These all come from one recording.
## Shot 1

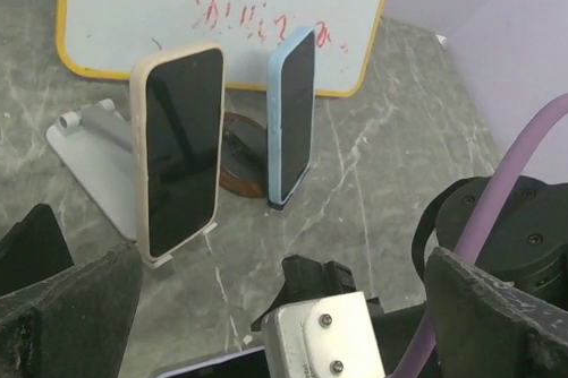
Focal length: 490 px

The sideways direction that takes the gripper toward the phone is left.
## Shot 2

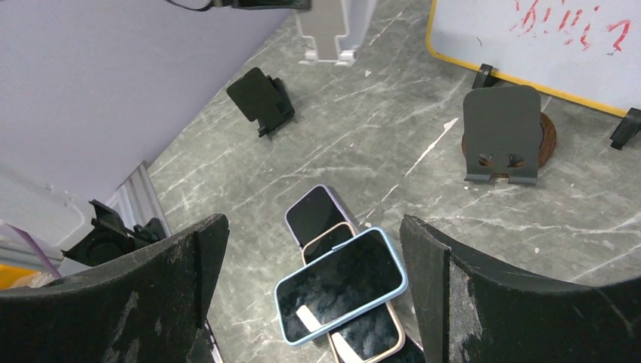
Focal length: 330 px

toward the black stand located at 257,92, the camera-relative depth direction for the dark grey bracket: farther
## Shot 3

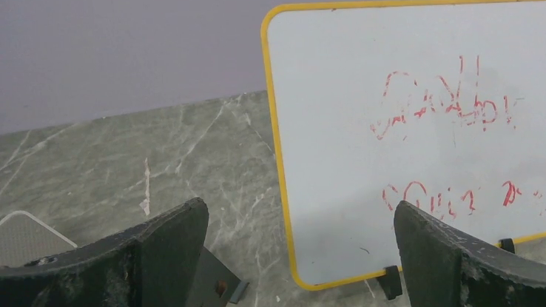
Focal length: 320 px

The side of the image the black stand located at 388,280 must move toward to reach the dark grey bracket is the left.
